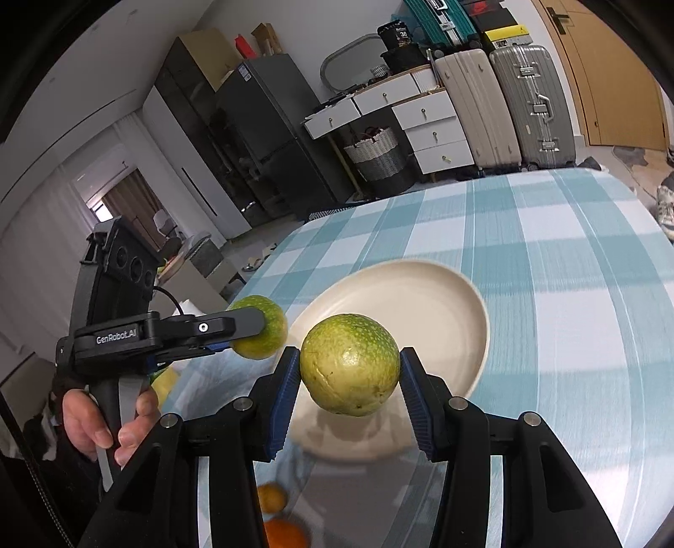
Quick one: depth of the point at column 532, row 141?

~102.9 cm

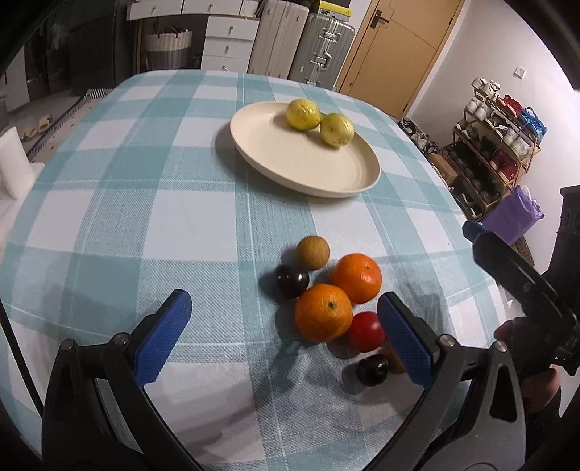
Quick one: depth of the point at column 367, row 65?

~192.7 cm

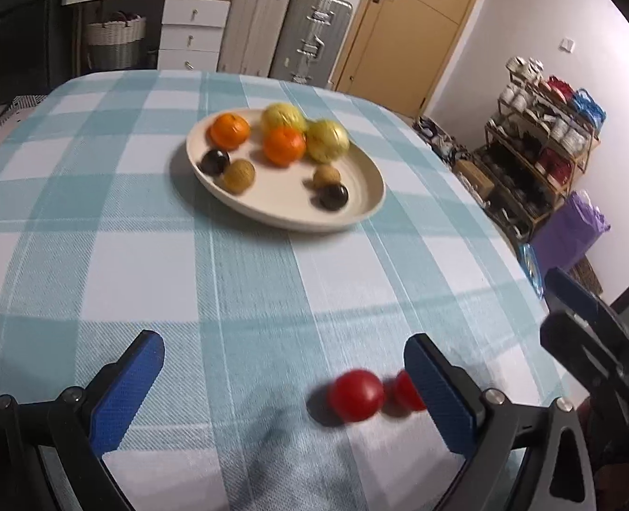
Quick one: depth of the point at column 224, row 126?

~29.7 cm

